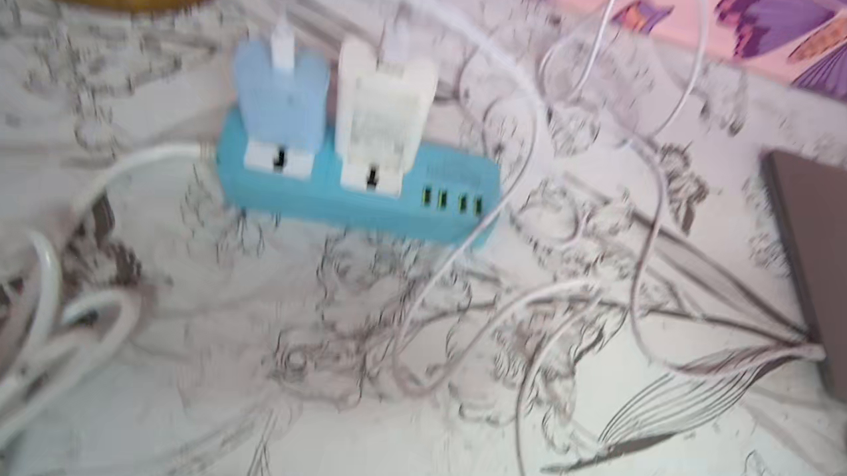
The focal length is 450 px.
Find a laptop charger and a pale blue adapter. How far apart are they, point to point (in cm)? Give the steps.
Laptop charger: pixel (384, 112), depth ≈ 22.3 cm
Pale blue adapter: pixel (280, 98), depth ≈ 21.6 cm
Gap in the image plane ≈ 4.9 cm
Depth gap = 22.3 − 21.6 = 0.7 cm
Straight-line distance = √(gap in the image plane² + depth gap²) = √(4.9² + 0.7²) = 4.9 cm
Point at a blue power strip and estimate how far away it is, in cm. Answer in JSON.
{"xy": [351, 199], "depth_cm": 24.7}
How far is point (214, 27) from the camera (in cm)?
30.0
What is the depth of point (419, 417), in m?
0.243
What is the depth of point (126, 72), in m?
0.270
